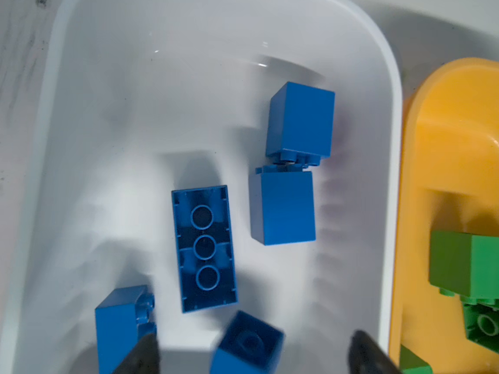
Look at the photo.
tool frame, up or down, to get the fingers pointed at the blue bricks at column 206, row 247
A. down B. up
A
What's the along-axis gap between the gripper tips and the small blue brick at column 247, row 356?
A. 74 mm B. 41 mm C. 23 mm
B
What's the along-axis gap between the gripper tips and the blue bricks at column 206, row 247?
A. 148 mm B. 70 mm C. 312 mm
B
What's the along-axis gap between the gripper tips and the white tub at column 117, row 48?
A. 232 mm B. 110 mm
B
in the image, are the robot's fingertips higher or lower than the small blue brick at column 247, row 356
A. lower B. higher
B
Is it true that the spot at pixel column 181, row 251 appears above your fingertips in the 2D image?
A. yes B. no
A
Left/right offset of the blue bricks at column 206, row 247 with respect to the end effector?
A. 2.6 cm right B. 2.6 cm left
B
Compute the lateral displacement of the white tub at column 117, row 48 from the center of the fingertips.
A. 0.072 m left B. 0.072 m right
A
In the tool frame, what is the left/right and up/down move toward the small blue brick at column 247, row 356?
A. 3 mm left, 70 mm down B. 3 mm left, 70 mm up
A
